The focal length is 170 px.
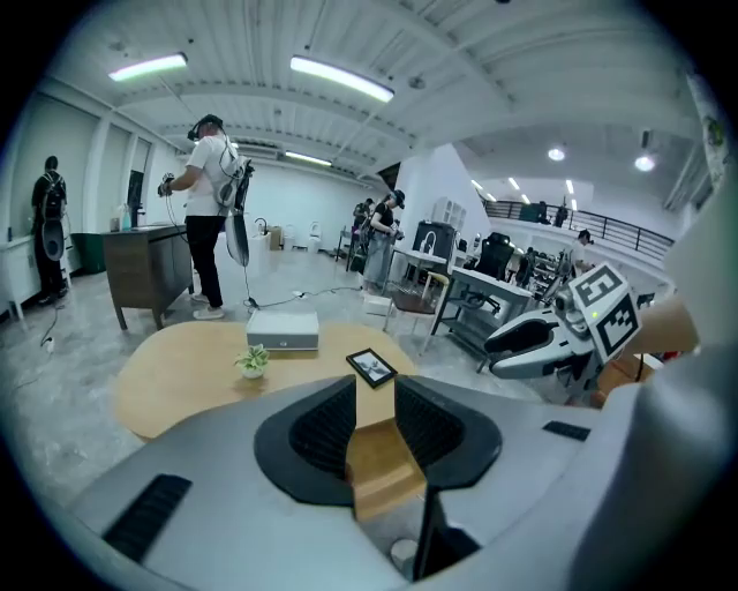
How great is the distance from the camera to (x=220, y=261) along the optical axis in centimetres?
200.0

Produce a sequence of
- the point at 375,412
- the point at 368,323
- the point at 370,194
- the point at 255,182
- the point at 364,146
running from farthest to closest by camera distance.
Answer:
the point at 370,194, the point at 255,182, the point at 364,146, the point at 368,323, the point at 375,412

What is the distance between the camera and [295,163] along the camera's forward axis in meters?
4.089

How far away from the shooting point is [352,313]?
196.8 cm

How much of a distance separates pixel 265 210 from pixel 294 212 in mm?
873

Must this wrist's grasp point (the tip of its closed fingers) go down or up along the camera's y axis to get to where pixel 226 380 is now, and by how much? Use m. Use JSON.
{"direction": "down", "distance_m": 0.190}

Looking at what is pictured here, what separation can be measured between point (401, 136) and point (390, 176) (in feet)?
5.890

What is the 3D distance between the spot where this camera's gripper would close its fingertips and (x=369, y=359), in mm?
527

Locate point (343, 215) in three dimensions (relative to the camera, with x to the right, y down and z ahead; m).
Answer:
(-1.050, -2.623, 5.534)

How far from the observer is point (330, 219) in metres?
5.421

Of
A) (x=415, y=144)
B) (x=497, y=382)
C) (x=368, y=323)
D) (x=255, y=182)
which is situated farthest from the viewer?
(x=255, y=182)

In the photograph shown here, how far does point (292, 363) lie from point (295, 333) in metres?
0.099

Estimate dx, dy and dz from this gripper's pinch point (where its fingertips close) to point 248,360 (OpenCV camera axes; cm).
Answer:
(-34.1, 12.8, 27.4)

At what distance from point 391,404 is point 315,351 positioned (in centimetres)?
31.7

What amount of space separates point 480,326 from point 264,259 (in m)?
3.313

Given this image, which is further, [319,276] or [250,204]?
[250,204]

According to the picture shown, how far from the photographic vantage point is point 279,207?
4532 millimetres

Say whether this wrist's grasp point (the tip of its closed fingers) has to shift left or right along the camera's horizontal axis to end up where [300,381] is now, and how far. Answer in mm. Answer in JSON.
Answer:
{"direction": "left", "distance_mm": 222}

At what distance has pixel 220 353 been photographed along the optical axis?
437 millimetres

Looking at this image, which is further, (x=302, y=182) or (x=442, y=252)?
(x=302, y=182)

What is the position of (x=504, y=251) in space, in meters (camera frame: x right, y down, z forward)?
(2.041, -0.652, 2.306)

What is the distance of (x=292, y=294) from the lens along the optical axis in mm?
2051

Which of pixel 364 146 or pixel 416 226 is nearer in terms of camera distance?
pixel 416 226

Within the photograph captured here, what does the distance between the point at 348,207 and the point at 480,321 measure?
535.6cm

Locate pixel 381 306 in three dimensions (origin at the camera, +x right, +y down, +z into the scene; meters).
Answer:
(0.083, 0.164, 2.036)

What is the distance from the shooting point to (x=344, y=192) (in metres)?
5.253

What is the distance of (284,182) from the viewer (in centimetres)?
432.0
